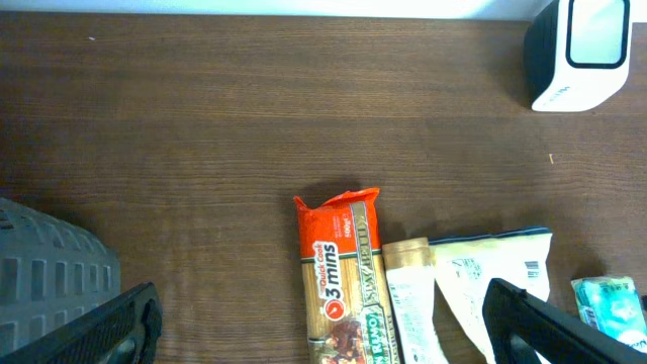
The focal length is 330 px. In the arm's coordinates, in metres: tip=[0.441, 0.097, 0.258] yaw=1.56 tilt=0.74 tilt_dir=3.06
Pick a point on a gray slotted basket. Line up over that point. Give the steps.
Gray slotted basket: at (59, 267)
Going straight down, the gripper lands at: (308, 282)
Error right in the picture ≈ -0.182 m
Error up in the picture ≈ 0.010 m
Picture right, in the arm's axes = (cos(yaw), sin(yaw)) = (cos(1.56), sin(1.56)) = (0.011, 1.000)
Picture up, in the arm's axes = (-sin(yaw), cos(yaw)) = (-1.000, 0.011)
Move = error right × picture right + error up × picture up = -0.182 × (0.011, 1.000) + 0.010 × (-1.000, 0.011) = (-0.012, -0.182) m
Target = tip + move = (0.441, 0.097) + (-0.012, -0.182) = (0.429, -0.085) m
Distance to move = √((-0.012)² + (-0.182)²) = 0.182 m
Lined up already (within 0.02 m)? 0.182 ≥ 0.02, so no
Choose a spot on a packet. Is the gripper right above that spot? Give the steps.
Packet: at (351, 329)
Going straight down, the gripper lands at: (308, 282)
Error right in the picture ≈ 0.040 m
Error up in the picture ≈ -0.043 m
Picture right, in the arm's axes = (cos(yaw), sin(yaw)) = (cos(1.56), sin(1.56)) = (0.011, 1.000)
Picture up, in the arm's axes = (-sin(yaw), cos(yaw)) = (-1.000, 0.011)
Move = error right × picture right + error up × picture up = 0.040 × (0.011, 1.000) + (-0.043) × (-1.000, 0.011) = (0.043, 0.040) m
Target = tip + move = (0.441, 0.097) + (0.043, 0.040) = (0.484, 0.137) m
Distance to move = √(0.043² + 0.040²) = 0.059 m
Lined up (within 0.02 m)? 0.059 ≥ 0.02, so no
